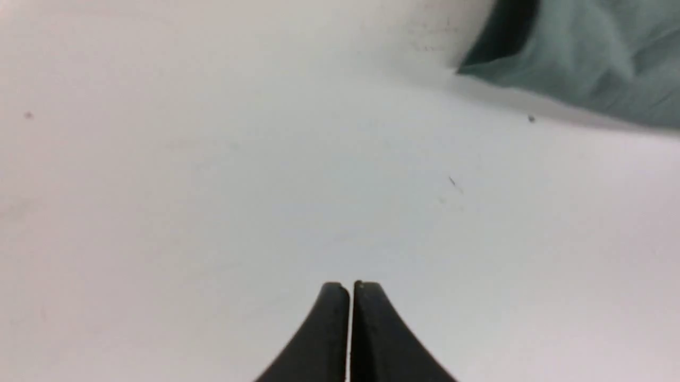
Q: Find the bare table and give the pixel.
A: (212, 186)
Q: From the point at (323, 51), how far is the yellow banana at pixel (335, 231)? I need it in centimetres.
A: I can't answer that: there isn't a yellow banana in the photo.
